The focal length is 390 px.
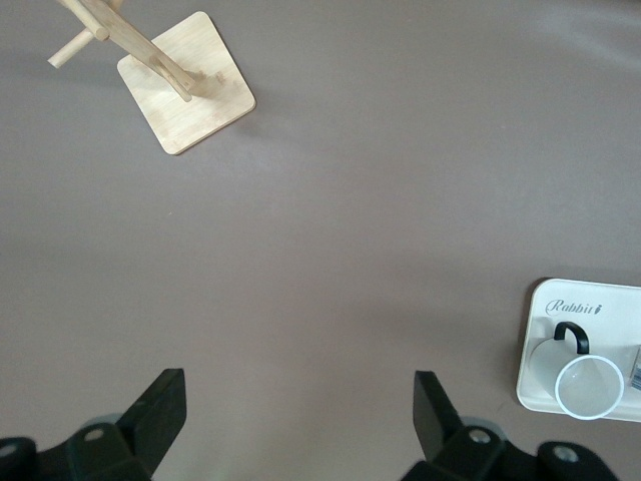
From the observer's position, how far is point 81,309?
635 millimetres

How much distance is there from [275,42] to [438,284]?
1.465 ft

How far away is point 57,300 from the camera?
24.95 inches

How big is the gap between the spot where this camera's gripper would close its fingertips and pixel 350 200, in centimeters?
46.2

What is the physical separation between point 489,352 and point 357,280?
24.7 cm

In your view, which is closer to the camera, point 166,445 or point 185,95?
point 166,445

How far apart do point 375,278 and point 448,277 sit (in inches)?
4.56

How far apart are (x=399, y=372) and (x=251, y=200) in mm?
365

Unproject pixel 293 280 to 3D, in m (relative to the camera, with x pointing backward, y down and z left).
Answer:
(-0.621, 0.056, 0.047)

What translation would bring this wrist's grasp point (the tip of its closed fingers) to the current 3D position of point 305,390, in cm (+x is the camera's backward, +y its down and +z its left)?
(-47.7, 17.9, 1.9)

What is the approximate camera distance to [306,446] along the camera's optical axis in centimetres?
65.3

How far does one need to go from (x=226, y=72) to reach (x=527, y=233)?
20.55 inches

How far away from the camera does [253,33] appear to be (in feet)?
1.900

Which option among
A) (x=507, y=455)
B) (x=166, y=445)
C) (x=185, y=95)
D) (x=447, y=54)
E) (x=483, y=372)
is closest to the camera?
(x=507, y=455)

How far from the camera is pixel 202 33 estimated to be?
1.878 feet

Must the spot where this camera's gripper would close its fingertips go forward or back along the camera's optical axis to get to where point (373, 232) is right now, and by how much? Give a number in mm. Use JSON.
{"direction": "forward", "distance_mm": 445}

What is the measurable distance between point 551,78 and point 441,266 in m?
0.324

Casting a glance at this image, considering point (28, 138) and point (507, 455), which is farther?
point (28, 138)

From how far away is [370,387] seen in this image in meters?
0.638

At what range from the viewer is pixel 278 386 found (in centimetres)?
64.1

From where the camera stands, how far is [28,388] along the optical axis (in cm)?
65.2

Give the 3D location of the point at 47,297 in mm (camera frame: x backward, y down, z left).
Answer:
(-634, 86, 455)

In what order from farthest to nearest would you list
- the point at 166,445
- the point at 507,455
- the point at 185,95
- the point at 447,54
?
the point at 447,54 > the point at 185,95 > the point at 166,445 > the point at 507,455

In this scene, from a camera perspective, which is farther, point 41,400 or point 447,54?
point 41,400

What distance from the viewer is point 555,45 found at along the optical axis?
571 millimetres

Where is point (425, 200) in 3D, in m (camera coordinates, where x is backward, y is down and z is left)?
(-0.601, -0.068, -0.157)

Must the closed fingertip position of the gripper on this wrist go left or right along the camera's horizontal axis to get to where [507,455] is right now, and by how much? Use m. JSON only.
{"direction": "right", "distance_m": 0.059}
